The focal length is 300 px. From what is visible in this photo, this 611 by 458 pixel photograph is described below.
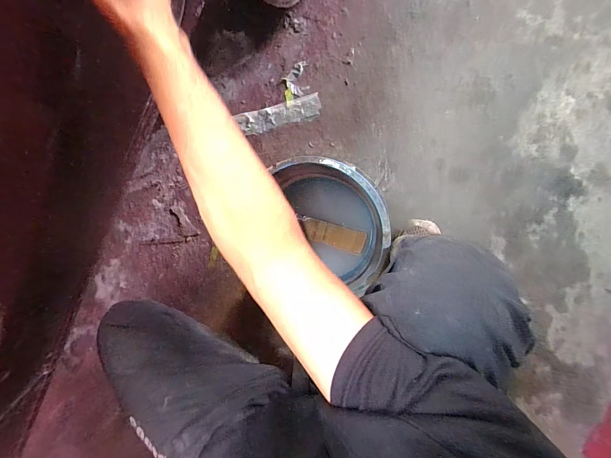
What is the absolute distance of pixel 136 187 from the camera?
2.772ft

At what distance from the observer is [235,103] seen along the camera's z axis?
0.785m

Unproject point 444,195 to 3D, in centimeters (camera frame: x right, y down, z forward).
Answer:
(32.9, -7.8, 70.3)

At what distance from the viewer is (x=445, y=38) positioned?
26.79 inches

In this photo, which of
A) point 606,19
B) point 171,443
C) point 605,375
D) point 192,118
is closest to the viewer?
point 192,118

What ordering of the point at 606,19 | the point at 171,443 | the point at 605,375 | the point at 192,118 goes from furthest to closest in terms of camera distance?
the point at 605,375 → the point at 606,19 → the point at 171,443 → the point at 192,118

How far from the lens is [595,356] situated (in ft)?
2.296

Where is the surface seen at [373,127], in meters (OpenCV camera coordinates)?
(0.163, -0.244, 0.712)

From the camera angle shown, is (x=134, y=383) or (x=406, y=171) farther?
(x=406, y=171)

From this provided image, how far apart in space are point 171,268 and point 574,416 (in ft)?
3.457

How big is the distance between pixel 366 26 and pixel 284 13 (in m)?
0.209

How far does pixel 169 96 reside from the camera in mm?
266

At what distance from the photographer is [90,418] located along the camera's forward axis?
1.000m

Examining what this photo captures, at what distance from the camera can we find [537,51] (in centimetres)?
66.0

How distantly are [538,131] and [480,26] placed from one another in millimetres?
269

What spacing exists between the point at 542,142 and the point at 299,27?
2.083 ft

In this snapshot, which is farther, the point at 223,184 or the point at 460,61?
the point at 460,61

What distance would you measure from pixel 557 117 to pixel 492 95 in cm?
14.7

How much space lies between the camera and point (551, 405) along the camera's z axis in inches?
26.63

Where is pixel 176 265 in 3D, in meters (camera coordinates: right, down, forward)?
(-0.371, 0.106, 0.851)

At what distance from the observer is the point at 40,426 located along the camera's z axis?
37.36 inches

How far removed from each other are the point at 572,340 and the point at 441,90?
652 mm

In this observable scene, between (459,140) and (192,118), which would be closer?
(192,118)
